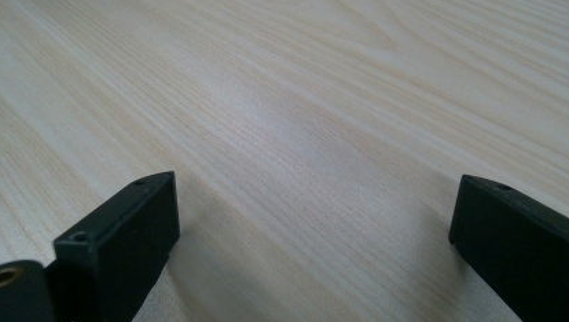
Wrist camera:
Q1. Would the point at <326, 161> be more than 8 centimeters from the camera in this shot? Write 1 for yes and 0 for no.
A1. 1

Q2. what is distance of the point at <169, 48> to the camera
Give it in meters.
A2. Around 0.140 meters.

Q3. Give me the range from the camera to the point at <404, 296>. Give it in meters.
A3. About 0.091 meters.

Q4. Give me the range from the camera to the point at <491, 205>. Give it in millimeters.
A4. The point at <491, 205> sits about 71 millimeters away.

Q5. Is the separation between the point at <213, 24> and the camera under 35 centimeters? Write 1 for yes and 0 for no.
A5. 1

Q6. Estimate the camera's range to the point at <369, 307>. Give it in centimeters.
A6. 9.0 centimeters or so.

